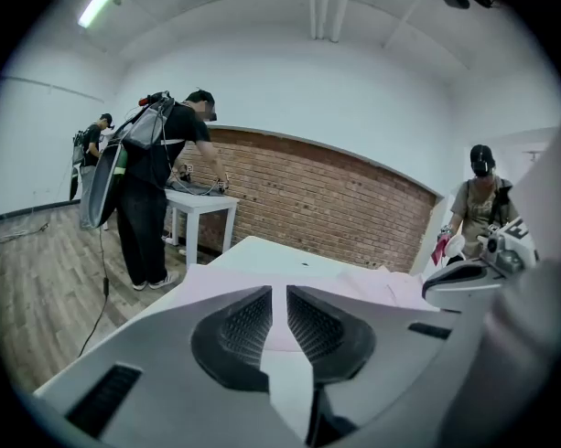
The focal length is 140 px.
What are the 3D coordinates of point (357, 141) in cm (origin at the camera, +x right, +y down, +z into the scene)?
(68.7, -73.5, 101.9)

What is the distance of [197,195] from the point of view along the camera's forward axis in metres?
0.93

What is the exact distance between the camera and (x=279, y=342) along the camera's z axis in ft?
0.48

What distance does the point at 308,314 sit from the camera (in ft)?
0.26

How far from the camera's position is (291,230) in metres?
1.38

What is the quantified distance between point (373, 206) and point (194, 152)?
2.02 m

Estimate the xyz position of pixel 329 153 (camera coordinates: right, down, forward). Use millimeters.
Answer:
(462, -673, 1180)

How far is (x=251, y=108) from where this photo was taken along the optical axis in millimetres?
1042

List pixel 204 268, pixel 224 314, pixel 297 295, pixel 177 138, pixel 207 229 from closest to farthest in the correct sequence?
1. pixel 224 314
2. pixel 297 295
3. pixel 204 268
4. pixel 177 138
5. pixel 207 229

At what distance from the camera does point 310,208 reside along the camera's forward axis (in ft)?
4.31

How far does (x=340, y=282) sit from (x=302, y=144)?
126.2 cm

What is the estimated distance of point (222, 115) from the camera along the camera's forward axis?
1081mm

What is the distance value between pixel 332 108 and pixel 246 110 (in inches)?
31.40

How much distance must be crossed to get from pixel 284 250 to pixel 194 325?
15.04 inches

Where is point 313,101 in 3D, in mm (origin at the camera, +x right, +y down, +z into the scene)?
(298, -1102, 973)

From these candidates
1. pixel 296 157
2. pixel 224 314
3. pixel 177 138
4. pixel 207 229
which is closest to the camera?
pixel 224 314

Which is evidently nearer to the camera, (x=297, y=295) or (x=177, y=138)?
(x=297, y=295)

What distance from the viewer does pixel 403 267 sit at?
1332mm

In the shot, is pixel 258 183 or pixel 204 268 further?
pixel 258 183

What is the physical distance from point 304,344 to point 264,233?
1.35 m

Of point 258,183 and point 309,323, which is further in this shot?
point 258,183

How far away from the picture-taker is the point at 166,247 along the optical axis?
132.9 cm

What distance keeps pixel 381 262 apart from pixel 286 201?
128.0cm
